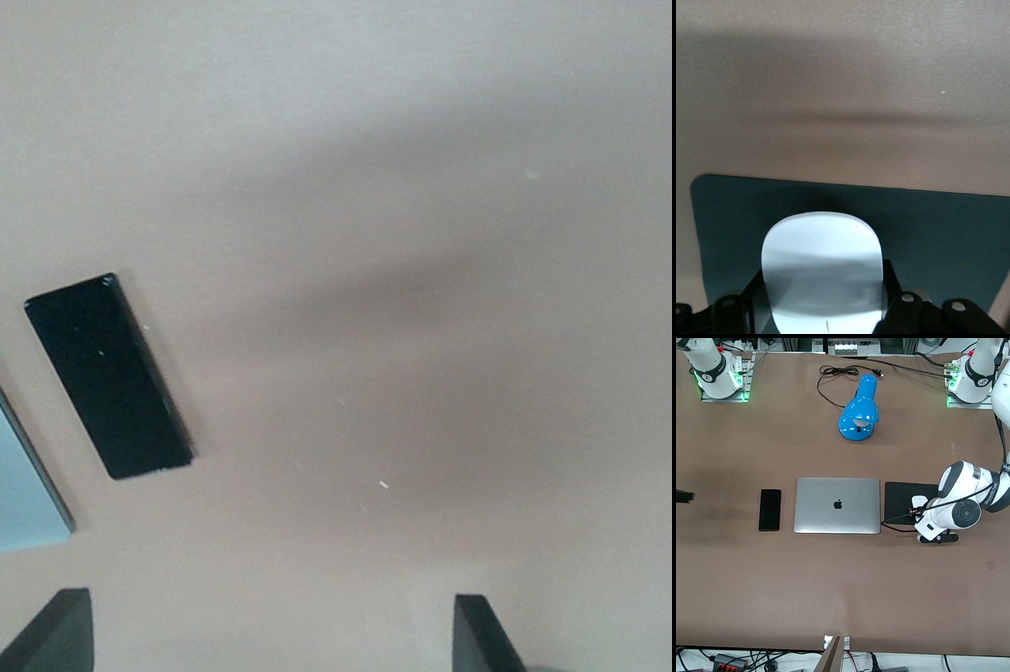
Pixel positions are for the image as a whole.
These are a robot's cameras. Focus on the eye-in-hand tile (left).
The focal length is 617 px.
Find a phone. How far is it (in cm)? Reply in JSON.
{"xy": [108, 375], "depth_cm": 46.2}
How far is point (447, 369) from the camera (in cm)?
44.9
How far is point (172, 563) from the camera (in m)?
0.547
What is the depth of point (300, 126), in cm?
38.3
